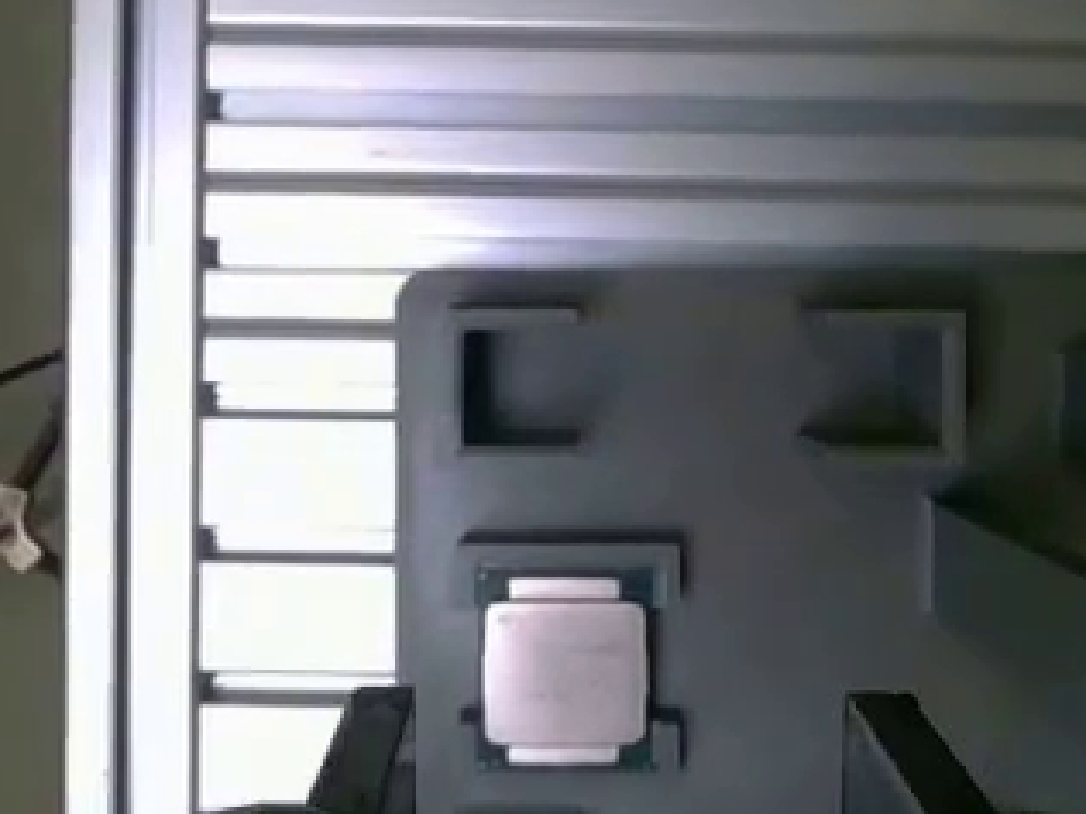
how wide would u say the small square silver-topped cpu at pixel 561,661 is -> approx. 4.3 cm
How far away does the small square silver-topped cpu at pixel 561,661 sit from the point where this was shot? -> approx. 35.1 cm
